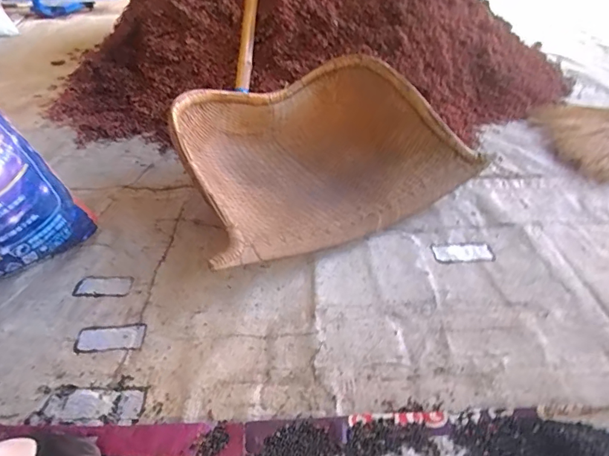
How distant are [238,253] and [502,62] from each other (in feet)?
3.560

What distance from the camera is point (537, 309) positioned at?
2.465ft

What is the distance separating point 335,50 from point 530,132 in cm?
63.4

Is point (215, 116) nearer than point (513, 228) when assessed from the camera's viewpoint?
No

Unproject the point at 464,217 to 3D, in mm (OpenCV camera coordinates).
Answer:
(362, -24, 979)

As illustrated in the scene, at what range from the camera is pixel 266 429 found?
0.602m

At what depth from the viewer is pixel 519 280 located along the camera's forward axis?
81.0 cm

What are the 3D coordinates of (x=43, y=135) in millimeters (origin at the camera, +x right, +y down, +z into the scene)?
(-818, -290, 1358)

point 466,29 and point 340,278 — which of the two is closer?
point 340,278

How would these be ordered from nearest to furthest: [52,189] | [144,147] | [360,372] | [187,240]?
1. [360,372]
2. [52,189]
3. [187,240]
4. [144,147]

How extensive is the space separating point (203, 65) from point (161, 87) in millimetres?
166

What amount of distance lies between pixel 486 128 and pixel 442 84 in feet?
0.614

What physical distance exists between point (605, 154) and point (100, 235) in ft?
4.159

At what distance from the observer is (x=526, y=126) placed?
4.220 feet

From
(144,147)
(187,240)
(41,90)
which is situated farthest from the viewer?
(41,90)

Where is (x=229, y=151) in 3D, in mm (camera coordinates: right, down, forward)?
(-206, -213, 1198)

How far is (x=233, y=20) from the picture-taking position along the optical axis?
135.8 centimetres

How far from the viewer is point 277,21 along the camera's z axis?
4.330 feet

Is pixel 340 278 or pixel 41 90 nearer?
pixel 340 278

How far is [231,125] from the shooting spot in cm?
119.3

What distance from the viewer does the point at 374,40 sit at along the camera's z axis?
4.503 feet

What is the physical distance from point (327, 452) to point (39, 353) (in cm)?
51.0

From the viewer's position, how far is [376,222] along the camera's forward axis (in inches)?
38.27
